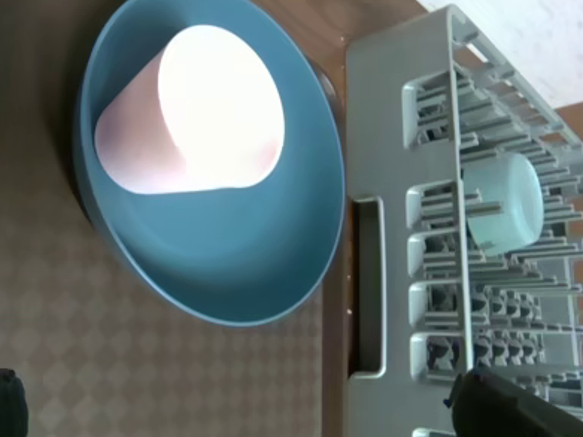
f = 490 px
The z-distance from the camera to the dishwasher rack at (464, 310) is 35.6 cm.
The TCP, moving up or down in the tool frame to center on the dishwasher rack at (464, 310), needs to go 14.1 cm down.
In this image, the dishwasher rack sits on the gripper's right.
